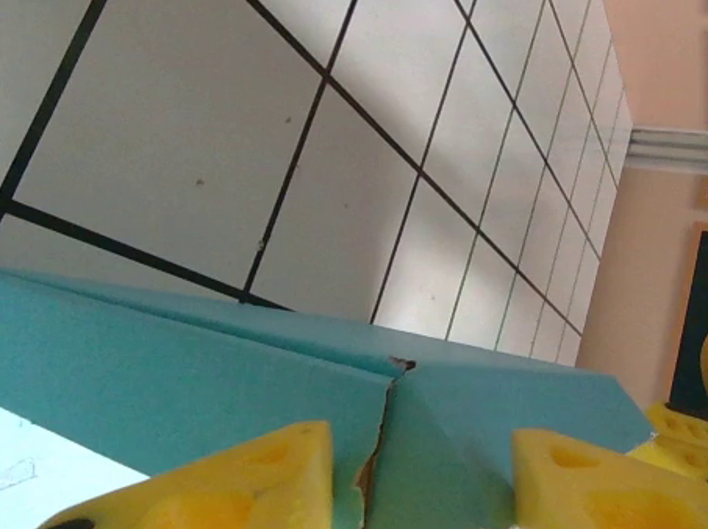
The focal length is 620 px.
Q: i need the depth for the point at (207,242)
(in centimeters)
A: 22.9 centimeters
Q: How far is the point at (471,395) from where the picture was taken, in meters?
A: 0.107 meters
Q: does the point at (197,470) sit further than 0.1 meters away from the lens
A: no
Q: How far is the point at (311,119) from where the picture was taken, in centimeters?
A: 26.3 centimeters
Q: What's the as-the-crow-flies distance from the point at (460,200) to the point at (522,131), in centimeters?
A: 11.3 centimeters
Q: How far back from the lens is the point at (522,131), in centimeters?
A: 46.8 centimeters
